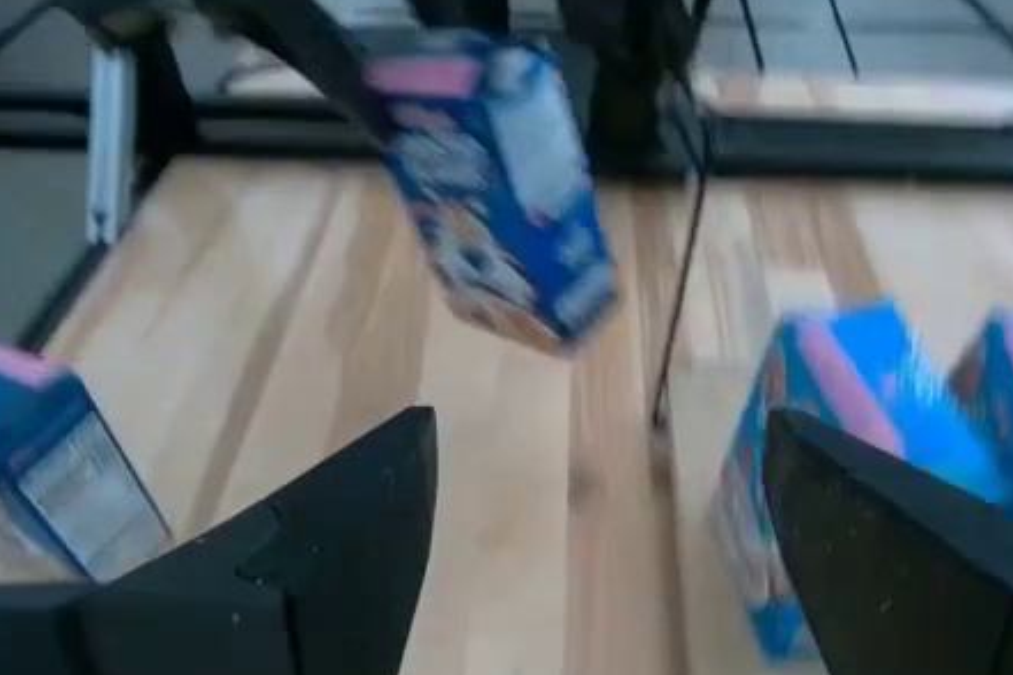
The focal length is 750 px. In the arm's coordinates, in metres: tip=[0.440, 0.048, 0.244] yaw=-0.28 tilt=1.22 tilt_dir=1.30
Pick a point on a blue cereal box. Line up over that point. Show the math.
Blue cereal box: pixel (488, 161)
Where the gripper would land: below the picture
Gap right in the picture ≈ -0.028 m
Gap up in the picture ≈ 0.171 m
Picture right, in the arm's axes = (cos(yaw), sin(yaw)) = (cos(-0.28), sin(-0.28)) = (0.961, -0.276)
Picture up, in the arm's axes = (-sin(yaw), cos(yaw)) = (0.276, 0.961)
Move = gap right × picture right + gap up × picture up = -0.028 × (0.961, -0.276) + 0.171 × (0.276, 0.961) = (0.020, 0.172) m
Goal = tip + move = (0.440, 0.048) + (0.020, 0.172) = (0.460, 0.220) m
Distance to move = √(0.020² + 0.172²) = 0.173 m
Lined up to begin with (within 0.02 m)? 0.173 ≥ 0.02, so no
